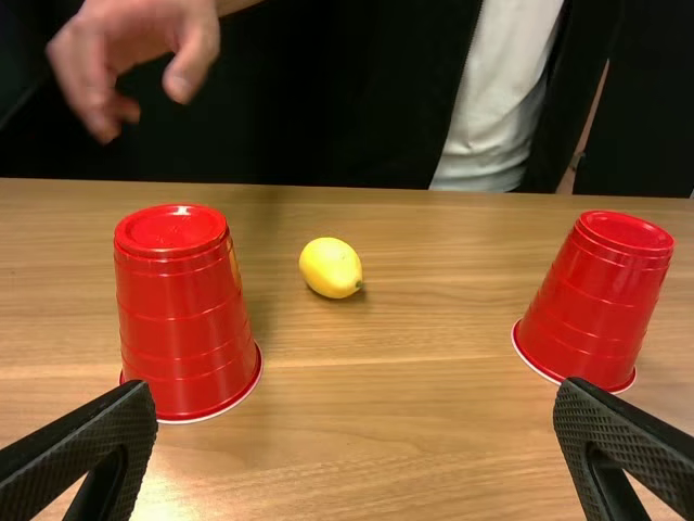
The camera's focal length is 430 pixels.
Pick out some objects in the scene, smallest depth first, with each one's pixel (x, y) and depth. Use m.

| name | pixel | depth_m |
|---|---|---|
| red plastic cup | [185, 332] | 0.242 |
| red plastic cup | [588, 319] | 0.281 |
| yellow lemon | [331, 267] | 0.361 |

